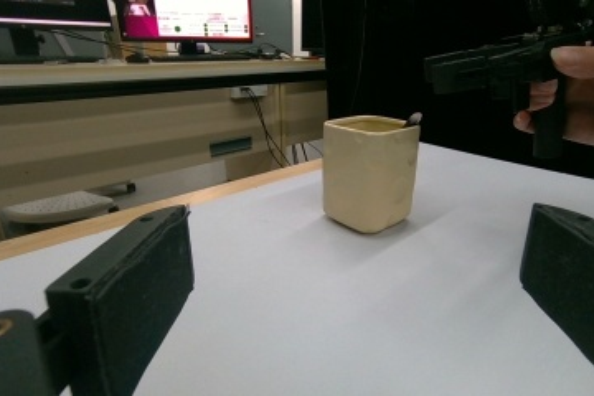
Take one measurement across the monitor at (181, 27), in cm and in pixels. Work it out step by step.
True span ≈ 58.3 cm
Edge pixels: (119, 27), (251, 27)
Span in pixels = 251 - 119 = 132 px
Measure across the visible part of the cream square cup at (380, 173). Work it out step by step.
True span ≈ 9.8 cm
Edge pixels: (322, 172), (414, 175)
Span in pixels = √((414 - 322)² + (175 - 172)²) = 92 px
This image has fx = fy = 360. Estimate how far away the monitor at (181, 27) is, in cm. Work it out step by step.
Distance = focal length × true span / span in pixels = 360 × 58.3 / 132 = 159.0 cm
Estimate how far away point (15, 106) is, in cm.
107.9
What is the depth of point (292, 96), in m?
1.707
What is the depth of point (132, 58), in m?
1.352
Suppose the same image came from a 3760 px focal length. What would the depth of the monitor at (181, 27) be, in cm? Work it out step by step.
Distance = focal length × true span / span in pixels = 3760 × 58.3 / 132 = 1660.7 cm
